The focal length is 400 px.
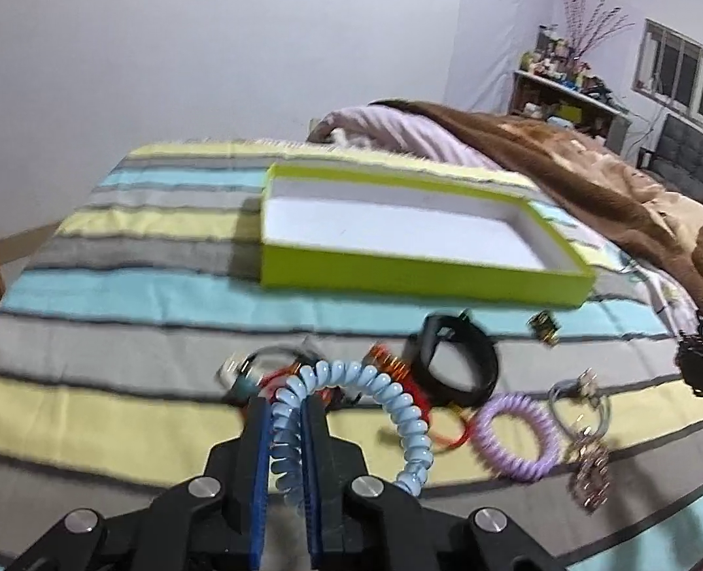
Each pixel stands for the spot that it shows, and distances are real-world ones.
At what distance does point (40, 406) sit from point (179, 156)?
371mm

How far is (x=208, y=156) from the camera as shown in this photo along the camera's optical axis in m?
0.448

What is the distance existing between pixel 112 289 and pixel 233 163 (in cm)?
25.4

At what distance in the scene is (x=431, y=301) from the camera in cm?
28.3

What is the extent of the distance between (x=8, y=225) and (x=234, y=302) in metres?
1.267

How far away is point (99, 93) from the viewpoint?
3.114 feet

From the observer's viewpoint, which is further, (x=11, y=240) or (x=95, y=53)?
(x=11, y=240)

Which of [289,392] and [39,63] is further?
[39,63]

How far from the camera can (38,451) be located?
0.132 meters

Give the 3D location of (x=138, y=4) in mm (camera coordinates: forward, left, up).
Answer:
(861, 588, 864)

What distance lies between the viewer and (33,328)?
0.619 feet

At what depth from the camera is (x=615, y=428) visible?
0.214m

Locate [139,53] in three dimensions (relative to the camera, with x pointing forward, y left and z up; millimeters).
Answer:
(957, 612, 730)

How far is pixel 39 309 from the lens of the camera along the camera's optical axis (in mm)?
202

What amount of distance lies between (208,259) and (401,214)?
197 mm

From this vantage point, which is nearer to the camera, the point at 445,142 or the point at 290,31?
the point at 445,142

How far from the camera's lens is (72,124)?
94.2 cm
